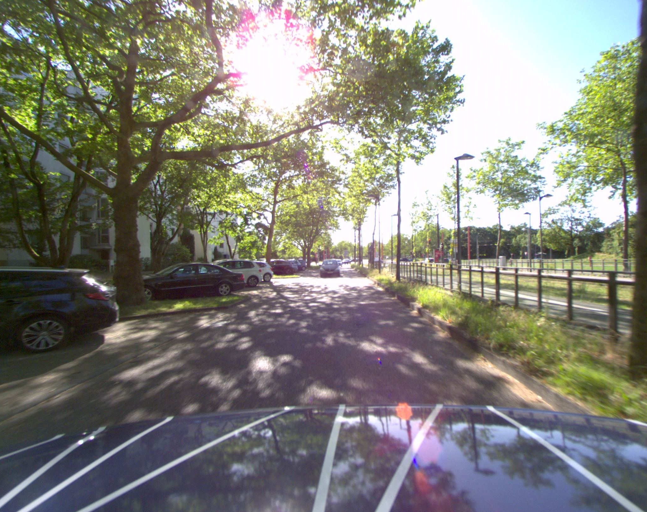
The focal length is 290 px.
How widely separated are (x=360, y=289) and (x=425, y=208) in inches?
1451

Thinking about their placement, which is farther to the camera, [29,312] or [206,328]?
[206,328]

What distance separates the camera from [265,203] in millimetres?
27898

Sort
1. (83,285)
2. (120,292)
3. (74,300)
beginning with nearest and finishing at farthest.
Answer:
(74,300), (83,285), (120,292)

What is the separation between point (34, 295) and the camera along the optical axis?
530cm

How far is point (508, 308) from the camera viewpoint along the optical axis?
6.92 metres

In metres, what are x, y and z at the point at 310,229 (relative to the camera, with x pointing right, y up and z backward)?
(-1.93, 4.41, -49.25)

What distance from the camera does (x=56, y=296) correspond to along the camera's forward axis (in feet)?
17.6

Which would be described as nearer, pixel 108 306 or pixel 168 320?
pixel 108 306

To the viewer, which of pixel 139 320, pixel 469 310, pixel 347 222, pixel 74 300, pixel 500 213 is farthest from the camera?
pixel 347 222

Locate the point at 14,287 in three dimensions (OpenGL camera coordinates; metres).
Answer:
(-5.11, -0.54, -5.17)

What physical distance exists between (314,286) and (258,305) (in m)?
6.66

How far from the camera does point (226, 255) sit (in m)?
73.7

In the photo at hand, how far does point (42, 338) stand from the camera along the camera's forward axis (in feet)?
17.0

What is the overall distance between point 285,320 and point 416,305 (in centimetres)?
398

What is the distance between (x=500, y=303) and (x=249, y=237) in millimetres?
46090

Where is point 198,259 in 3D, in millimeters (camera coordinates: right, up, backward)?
(-22211, -684, -53350)

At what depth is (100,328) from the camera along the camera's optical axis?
5686 mm

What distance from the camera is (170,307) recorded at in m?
9.67

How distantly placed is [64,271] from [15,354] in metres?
13.4

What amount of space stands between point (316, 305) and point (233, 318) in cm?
302

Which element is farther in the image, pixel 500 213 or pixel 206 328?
pixel 500 213

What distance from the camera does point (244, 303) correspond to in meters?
10.8
